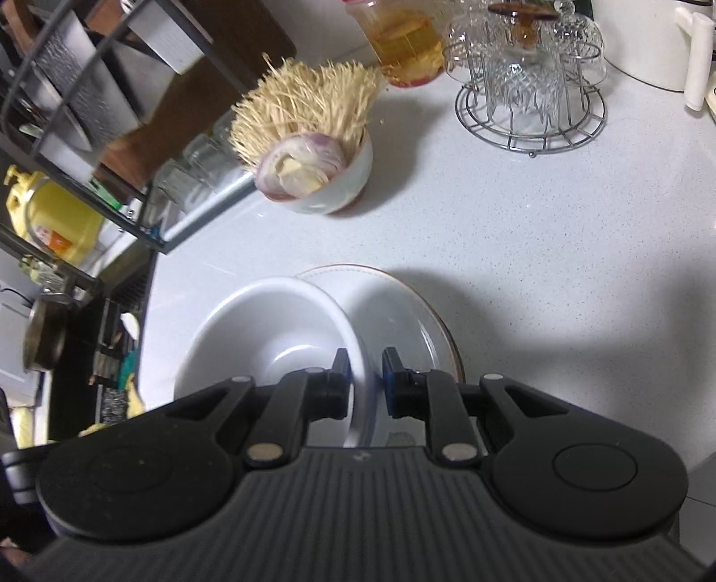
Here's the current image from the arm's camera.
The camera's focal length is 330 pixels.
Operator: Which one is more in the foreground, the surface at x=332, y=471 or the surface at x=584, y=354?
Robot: the surface at x=332, y=471
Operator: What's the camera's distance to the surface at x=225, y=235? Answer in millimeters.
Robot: 415 mm
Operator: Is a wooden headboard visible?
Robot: nope
